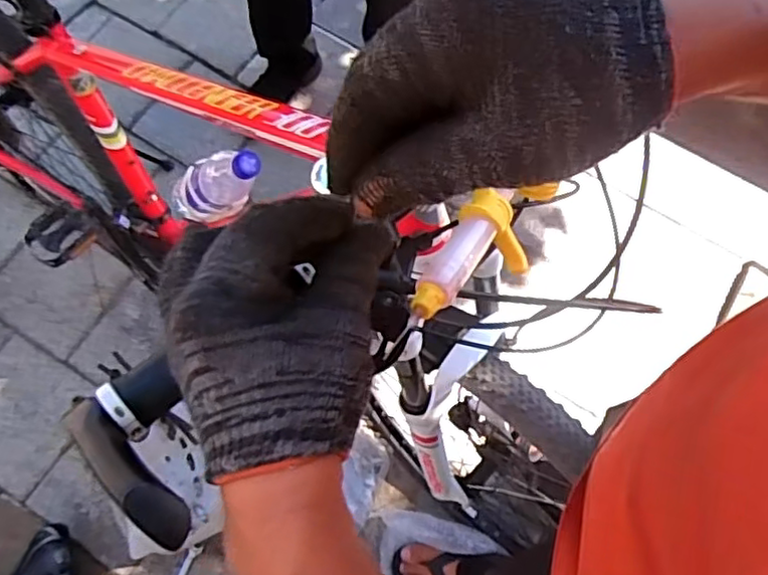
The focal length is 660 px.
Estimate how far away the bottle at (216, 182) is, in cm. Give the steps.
Endpoints: (174, 187), (253, 186)
True size ≈ 9.8 cm
Size in pixels = sqrt((253 - 174)^2 + (187 - 186)^2) = 79 px
Depth = focal length * true size / size in pixels = 660 * 9.8 / 79 = 81.9 cm
